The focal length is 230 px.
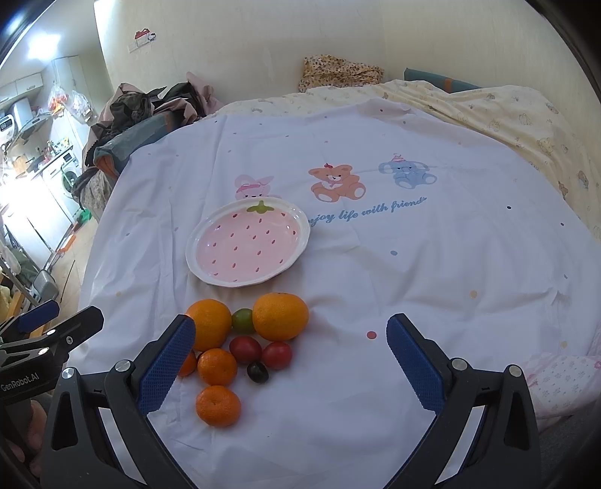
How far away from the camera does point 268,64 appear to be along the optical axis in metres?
1.221

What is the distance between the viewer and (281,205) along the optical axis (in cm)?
40.9

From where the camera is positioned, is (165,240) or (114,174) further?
(114,174)

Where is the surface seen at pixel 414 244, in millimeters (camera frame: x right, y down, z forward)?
(181, -8, 305)

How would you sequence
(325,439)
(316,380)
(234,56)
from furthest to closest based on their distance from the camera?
(234,56)
(316,380)
(325,439)

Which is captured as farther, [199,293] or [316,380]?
[199,293]

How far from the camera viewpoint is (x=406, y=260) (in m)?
0.291

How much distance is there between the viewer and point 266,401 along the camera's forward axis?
198mm

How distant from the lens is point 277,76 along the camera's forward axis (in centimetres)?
129.9

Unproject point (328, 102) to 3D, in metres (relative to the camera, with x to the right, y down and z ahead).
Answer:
(0.171, -0.681, 0.907)

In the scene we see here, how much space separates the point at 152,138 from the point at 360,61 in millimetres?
1556

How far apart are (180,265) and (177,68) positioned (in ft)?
5.208

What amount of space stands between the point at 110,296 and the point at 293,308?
30.9 cm

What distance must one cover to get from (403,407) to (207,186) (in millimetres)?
541

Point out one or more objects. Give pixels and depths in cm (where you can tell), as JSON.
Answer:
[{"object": "yellow quilt", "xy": [506, 112]}, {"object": "pink strawberry-patterned plate", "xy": [195, 246], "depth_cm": 36.3}, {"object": "white cloth", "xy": [413, 263], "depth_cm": 28.5}, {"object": "dark grape", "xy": [257, 372], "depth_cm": 21.5}]

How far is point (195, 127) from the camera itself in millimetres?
736

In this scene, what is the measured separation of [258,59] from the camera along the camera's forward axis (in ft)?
3.872

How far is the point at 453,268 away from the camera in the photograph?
0.864ft
